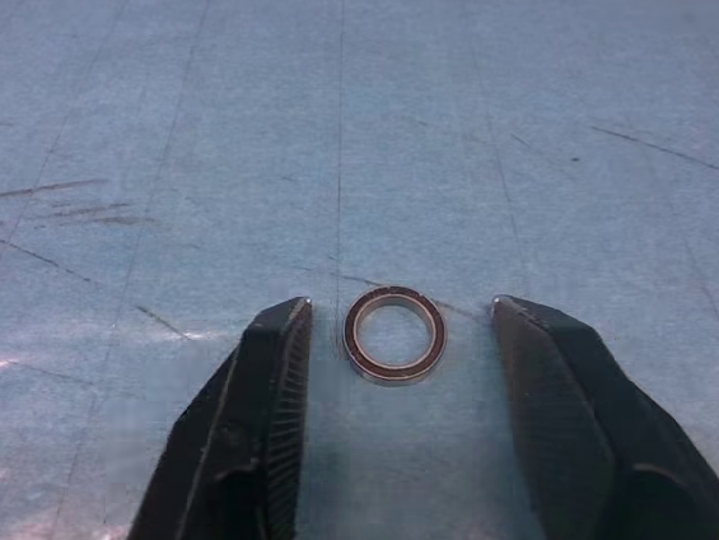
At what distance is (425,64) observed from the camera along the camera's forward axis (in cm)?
16.0

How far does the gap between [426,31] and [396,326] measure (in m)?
0.113

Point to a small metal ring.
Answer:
(396, 333)

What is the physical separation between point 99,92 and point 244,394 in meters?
0.125

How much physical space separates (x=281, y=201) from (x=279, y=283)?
2.4 cm

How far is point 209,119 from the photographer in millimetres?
145

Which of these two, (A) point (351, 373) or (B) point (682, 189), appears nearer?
(A) point (351, 373)

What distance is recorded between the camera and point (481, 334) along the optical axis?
4.27 inches

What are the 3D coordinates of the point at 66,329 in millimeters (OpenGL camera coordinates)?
(-64, -13, -108)

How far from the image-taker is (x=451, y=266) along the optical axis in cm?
11.9

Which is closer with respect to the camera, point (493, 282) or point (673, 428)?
point (673, 428)

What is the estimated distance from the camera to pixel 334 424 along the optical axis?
0.321 feet

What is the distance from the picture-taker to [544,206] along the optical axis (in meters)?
0.129

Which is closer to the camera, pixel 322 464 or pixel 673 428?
pixel 673 428

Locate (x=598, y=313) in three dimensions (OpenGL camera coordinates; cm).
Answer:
(5.3, -1.0, -11.2)

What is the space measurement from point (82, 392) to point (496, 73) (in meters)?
0.144

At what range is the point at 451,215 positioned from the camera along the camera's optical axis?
0.127 metres

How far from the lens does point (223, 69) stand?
0.517 feet
